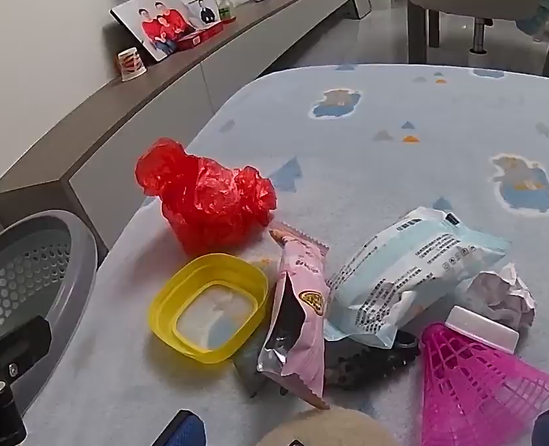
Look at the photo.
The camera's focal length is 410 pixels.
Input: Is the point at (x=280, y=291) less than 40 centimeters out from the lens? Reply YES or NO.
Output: YES.
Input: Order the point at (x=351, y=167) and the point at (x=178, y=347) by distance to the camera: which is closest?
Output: The point at (x=178, y=347).
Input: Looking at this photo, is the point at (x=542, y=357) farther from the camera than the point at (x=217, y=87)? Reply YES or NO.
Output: NO.
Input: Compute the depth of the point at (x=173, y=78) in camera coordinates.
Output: 94.5 centimeters.
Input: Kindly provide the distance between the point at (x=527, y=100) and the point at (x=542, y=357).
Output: 36.3 centimeters.
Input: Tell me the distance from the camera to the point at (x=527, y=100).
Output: 41.1 centimeters.
